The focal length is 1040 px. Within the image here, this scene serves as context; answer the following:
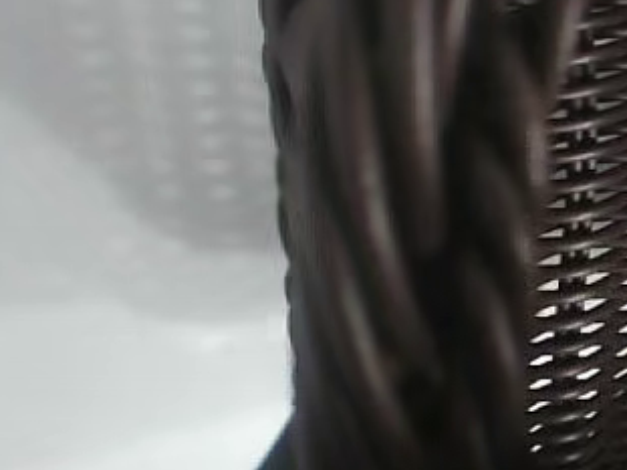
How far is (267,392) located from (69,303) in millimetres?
58

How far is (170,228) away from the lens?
0.863 feet

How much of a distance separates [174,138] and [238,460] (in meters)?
0.09

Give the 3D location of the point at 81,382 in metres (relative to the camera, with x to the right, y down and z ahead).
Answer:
(-0.057, 0.036, 0.266)

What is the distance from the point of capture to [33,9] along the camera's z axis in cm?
24.0

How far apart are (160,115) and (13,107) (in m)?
0.03

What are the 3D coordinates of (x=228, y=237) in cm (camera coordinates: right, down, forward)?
(-2.1, 0.0, 26.9)

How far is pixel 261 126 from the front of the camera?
0.864ft

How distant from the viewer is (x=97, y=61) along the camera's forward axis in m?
0.25

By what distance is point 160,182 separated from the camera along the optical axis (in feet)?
0.85

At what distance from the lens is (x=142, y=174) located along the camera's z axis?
25.7 centimetres

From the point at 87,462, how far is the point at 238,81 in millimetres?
104

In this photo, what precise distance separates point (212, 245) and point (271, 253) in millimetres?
16

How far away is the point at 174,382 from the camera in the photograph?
27.3 cm

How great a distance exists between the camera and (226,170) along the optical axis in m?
0.26

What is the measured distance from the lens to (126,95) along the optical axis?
25.1 centimetres

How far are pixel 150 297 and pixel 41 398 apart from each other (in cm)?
3.5

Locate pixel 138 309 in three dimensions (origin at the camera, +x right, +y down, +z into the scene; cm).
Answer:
(-4.3, 1.9, 26.6)
